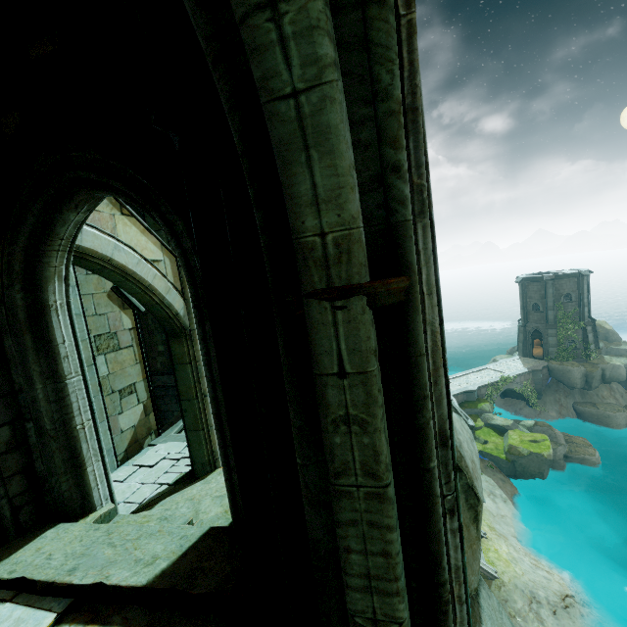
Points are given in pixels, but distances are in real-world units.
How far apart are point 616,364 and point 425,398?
4467cm

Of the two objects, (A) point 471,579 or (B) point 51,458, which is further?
(B) point 51,458

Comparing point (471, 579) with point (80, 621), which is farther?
point (80, 621)

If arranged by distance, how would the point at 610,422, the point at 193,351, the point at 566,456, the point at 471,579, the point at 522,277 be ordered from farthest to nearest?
1. the point at 522,277
2. the point at 610,422
3. the point at 566,456
4. the point at 193,351
5. the point at 471,579

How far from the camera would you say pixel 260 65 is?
1.10 m

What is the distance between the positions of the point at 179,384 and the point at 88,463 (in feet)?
11.5

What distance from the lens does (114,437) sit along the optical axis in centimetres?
1032

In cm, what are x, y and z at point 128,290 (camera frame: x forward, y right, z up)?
(688, -405, 51)

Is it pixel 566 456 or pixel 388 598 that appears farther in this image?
pixel 566 456

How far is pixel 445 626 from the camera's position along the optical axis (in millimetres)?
1619

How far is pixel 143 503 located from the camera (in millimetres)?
8125

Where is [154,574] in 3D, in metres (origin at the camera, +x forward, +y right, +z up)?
(3.42, -1.74, -2.85)

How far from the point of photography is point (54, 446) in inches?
178

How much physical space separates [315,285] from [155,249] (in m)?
7.07

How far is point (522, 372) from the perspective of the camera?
111 ft

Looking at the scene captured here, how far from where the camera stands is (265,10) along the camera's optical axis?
1005 millimetres

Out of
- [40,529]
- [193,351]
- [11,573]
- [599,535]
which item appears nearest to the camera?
[11,573]

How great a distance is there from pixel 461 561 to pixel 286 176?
7.74 feet

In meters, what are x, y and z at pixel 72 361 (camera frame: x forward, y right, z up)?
(4.73, -3.63, -0.72)

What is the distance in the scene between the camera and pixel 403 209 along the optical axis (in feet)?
4.45

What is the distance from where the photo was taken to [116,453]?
10.2 m

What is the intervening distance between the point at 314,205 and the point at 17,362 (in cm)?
532

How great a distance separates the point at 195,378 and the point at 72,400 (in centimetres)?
356
